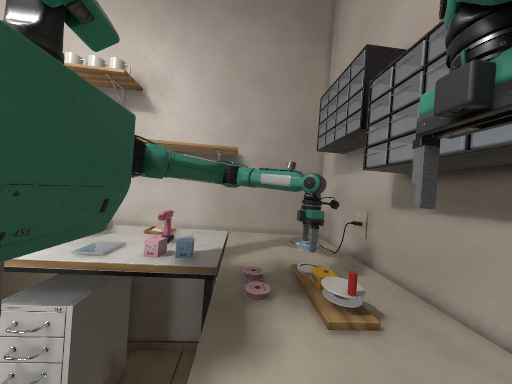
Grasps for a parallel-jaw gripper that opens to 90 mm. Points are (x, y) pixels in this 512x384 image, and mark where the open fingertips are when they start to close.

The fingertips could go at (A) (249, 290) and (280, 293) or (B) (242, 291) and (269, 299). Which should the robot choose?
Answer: B

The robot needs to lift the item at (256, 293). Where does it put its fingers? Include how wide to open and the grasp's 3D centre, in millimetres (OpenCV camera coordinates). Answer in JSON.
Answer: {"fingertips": [[241, 291], [273, 294]], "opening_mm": 87, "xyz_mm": [3, 277, 526]}

